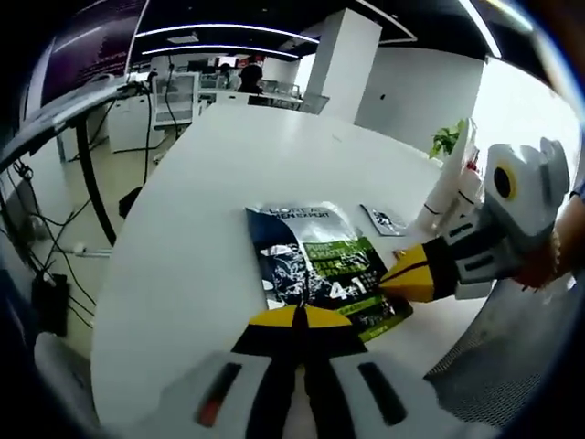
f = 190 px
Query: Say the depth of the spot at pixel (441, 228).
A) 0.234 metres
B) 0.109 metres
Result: A
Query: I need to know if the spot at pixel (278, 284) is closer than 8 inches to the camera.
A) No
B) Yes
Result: B
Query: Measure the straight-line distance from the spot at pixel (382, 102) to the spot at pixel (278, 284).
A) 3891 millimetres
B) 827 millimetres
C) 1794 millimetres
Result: A
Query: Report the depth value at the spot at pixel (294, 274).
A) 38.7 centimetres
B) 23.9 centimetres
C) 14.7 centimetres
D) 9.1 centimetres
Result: C
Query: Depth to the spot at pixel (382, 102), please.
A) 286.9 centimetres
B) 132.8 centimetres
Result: A
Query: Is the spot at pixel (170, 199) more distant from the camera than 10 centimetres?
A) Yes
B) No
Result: A
